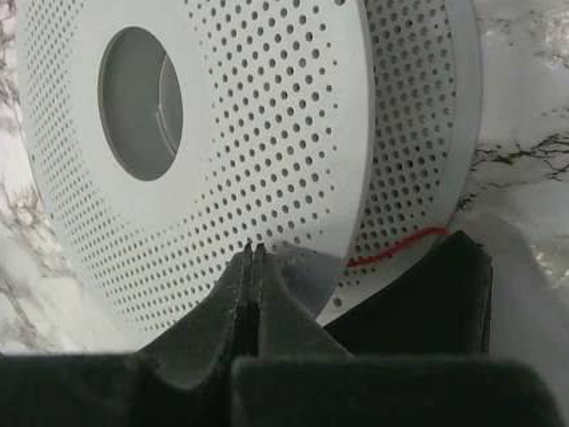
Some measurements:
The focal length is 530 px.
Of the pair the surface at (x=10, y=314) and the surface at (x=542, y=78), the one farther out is the surface at (x=10, y=314).
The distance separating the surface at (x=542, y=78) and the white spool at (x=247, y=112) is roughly 8.9cm.
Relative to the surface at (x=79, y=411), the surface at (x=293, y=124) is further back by 10.3cm.
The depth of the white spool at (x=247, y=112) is 14.6cm.
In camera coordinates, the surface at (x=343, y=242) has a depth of 13.2cm.
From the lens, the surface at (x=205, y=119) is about 15.9cm away.
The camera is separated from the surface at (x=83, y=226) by 22.7cm.
